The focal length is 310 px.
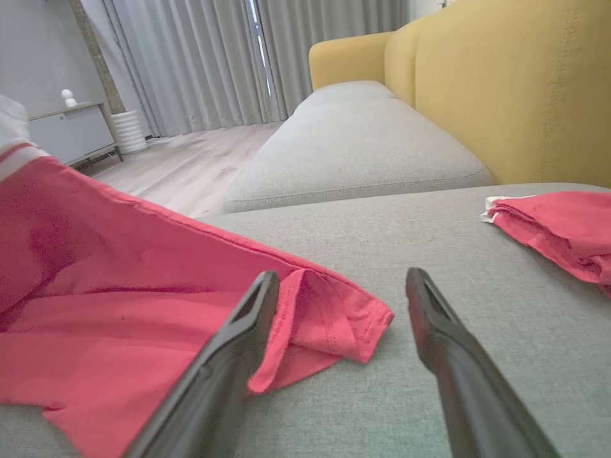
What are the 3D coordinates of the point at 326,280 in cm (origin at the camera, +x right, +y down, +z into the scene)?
(1.5, 3.5, 21.4)

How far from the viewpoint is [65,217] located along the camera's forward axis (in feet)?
0.85

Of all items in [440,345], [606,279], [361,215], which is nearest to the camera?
[440,345]

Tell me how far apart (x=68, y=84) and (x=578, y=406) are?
3.73m

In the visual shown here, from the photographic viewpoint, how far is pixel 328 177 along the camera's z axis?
60.6cm

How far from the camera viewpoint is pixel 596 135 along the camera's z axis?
17.45 inches

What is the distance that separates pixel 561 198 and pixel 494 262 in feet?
0.28

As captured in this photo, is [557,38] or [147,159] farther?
[147,159]

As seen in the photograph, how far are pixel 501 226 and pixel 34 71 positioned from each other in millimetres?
3443

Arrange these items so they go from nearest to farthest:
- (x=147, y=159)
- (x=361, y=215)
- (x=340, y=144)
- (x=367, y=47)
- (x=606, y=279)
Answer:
(x=606, y=279), (x=361, y=215), (x=340, y=144), (x=367, y=47), (x=147, y=159)

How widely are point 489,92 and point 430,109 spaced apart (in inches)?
21.79

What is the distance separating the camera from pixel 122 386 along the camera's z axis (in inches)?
7.27

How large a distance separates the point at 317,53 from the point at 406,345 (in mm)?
2775

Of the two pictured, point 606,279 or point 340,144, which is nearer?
point 606,279

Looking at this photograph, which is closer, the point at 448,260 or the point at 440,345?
the point at 440,345

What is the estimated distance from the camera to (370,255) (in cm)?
28.1

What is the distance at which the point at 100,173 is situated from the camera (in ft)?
8.63

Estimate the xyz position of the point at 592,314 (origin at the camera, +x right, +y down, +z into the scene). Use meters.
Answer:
(0.191, 0.056, 0.183)

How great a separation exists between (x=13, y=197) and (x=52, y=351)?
0.12 metres

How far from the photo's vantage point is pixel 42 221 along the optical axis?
0.26 m

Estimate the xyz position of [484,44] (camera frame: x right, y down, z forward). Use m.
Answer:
(0.374, -0.389, 0.642)

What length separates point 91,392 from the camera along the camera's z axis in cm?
19.1

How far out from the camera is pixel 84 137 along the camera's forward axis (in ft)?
8.40
